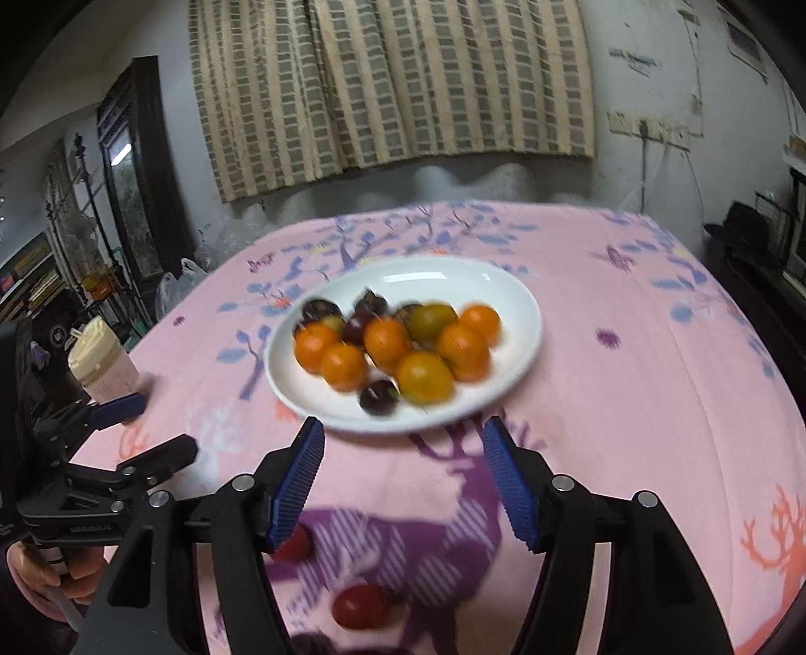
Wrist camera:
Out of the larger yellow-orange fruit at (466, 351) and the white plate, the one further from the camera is the white plate.
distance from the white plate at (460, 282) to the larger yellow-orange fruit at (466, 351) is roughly 0.147 m
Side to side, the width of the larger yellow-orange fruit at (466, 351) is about 0.033 m.
